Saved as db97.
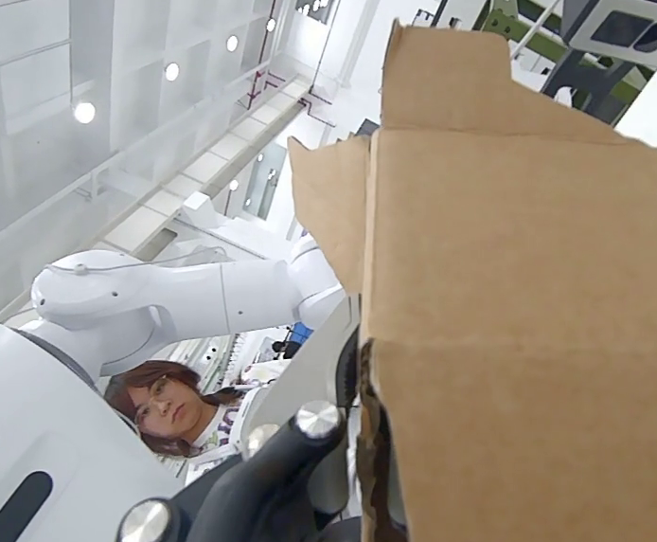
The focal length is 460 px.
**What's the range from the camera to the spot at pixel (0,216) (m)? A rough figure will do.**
4.6

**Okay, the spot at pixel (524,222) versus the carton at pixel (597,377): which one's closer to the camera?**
carton at pixel (597,377)

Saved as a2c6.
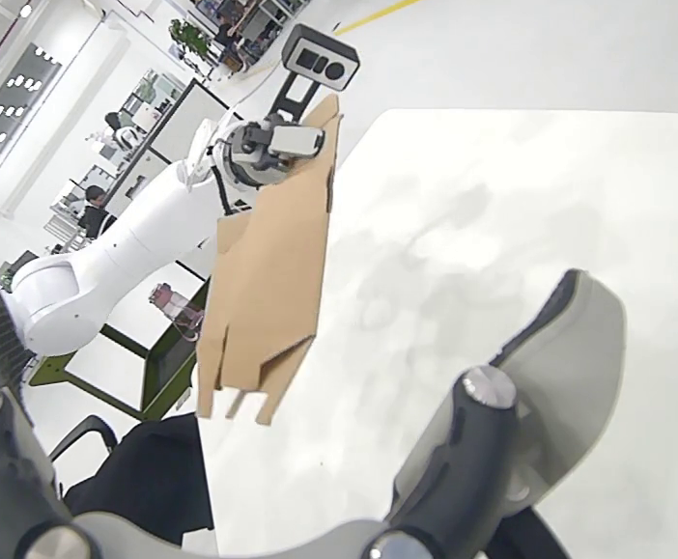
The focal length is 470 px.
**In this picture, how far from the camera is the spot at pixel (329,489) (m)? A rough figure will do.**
0.5

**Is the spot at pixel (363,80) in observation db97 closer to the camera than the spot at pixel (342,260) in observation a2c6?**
No.

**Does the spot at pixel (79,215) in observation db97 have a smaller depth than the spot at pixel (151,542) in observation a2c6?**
No.

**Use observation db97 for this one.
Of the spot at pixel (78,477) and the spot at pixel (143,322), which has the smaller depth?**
spot at pixel (78,477)

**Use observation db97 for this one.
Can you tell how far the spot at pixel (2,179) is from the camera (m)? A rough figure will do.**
4.5

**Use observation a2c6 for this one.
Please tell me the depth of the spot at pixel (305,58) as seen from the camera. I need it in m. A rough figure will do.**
0.4

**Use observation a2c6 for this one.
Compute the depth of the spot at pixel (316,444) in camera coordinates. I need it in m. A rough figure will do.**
0.5

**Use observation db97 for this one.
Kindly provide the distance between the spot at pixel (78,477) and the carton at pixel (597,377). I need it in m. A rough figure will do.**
0.4

